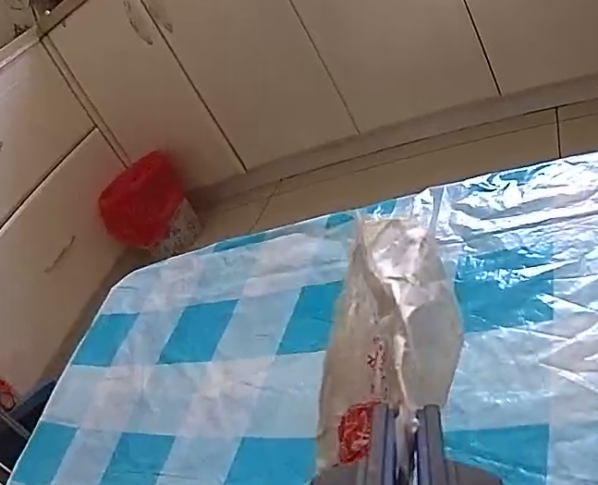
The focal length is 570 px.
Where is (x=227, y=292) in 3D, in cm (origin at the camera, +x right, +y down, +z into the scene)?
(-5.3, 3.6, 41.7)

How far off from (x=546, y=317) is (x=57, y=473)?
0.34 meters

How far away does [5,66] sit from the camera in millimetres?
1380

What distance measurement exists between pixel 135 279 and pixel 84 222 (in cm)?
113.5

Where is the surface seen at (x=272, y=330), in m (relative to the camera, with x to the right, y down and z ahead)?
(-0.017, 0.055, 0.355)

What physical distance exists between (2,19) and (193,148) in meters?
1.10

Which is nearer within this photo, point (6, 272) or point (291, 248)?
point (291, 248)

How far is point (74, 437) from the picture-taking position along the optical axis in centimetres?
38.0

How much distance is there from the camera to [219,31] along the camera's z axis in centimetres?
133.8

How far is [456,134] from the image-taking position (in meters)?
1.31

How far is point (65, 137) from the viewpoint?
1547 mm

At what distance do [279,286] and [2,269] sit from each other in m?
1.18

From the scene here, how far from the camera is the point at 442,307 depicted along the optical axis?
15.9 cm

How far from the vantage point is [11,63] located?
1400 millimetres

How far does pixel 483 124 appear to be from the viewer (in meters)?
1.27

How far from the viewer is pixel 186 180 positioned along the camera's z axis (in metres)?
1.69

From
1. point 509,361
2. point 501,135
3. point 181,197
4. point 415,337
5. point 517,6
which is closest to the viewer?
point 415,337

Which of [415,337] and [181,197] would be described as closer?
[415,337]

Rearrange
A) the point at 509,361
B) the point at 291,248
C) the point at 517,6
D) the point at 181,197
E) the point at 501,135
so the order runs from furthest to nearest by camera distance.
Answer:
the point at 181,197
the point at 501,135
the point at 517,6
the point at 291,248
the point at 509,361

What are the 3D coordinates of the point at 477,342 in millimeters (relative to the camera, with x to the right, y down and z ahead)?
(84, 48, 259)

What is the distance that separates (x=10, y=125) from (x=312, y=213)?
867 millimetres

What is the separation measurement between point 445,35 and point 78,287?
1.13 meters

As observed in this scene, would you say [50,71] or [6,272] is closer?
[6,272]
